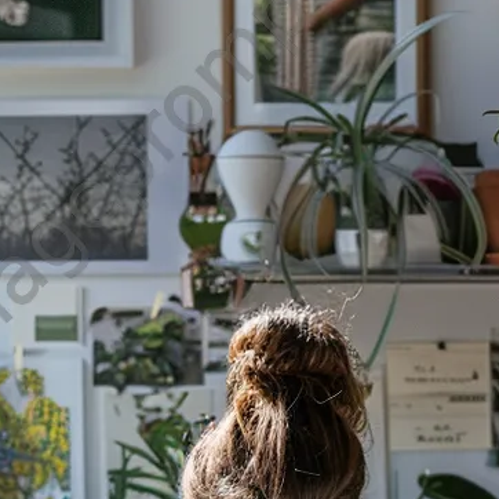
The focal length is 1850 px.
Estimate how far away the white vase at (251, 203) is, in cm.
347.3
